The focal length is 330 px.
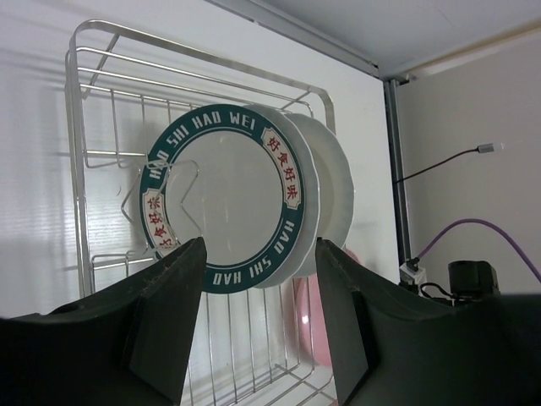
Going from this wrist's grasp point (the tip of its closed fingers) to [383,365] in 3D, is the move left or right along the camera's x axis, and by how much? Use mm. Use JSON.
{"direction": "right", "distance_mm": 27}

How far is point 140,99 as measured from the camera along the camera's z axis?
14.34 inches

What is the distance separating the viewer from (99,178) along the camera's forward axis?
32.7 cm

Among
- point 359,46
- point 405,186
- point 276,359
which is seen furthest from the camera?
point 405,186

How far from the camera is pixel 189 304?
122mm

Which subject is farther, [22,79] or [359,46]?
[359,46]

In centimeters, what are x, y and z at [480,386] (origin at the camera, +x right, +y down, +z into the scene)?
(2.5, 2.2, 3.9)

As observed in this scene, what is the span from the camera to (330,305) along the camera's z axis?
0.11 metres

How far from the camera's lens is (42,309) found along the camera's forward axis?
0.941 feet

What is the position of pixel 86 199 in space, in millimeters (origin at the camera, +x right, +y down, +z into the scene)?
(-181, -4, 317)

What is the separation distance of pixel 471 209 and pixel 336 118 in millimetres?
485

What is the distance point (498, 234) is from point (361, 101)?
487mm

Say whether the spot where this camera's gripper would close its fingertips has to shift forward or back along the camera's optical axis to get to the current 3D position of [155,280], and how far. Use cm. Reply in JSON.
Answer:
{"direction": "back", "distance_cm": 5.6}

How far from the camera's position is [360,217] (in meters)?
0.67

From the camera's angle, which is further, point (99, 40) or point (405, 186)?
point (405, 186)

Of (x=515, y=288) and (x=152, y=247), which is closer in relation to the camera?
(x=152, y=247)

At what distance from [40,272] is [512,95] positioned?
97.6 cm

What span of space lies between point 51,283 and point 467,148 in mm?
930

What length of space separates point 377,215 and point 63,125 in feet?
1.97

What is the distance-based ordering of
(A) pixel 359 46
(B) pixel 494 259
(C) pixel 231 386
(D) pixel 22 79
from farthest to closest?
(B) pixel 494 259, (A) pixel 359 46, (C) pixel 231 386, (D) pixel 22 79

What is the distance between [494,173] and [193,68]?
30.42 inches

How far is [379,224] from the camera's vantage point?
0.72 meters

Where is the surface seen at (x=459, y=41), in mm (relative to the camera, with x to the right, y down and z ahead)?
(455, -396, 804)

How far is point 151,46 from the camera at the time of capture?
0.38 m

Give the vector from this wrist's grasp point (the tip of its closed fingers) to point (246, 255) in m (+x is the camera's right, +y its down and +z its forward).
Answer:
(-0.019, 0.030, 0.162)

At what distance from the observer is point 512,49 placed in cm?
77.8

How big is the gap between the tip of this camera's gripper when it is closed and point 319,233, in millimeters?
191
